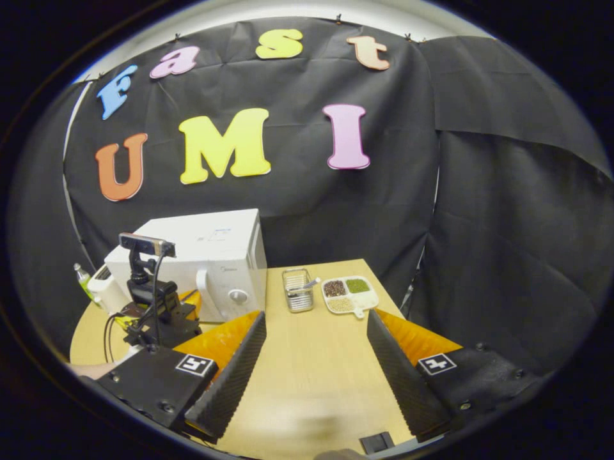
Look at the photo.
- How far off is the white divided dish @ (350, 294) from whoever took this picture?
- About 57.3 centimeters
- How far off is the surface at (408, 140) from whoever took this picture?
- About 73.7 centimeters
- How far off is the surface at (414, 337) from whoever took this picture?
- About 9.0 centimeters
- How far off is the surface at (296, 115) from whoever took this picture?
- About 67.5 centimeters
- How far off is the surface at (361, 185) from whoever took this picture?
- About 80.6 centimeters
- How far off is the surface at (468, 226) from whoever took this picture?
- About 67.6 centimeters
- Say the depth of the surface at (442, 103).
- About 61.0 centimeters
